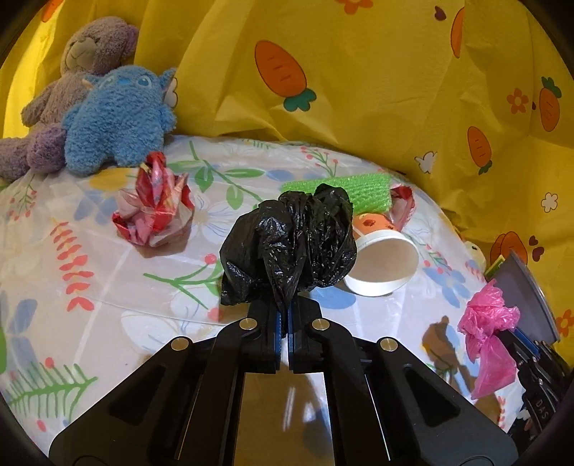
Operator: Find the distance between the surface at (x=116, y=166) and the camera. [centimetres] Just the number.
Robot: 23.6
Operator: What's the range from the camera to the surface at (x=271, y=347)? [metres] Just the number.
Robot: 0.070
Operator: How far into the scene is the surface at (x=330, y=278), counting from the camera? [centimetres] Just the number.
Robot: 11.3
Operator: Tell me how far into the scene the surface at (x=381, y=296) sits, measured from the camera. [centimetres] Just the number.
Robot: 19.9
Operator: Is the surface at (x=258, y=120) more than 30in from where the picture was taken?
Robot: No
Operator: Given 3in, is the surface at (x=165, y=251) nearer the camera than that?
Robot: No
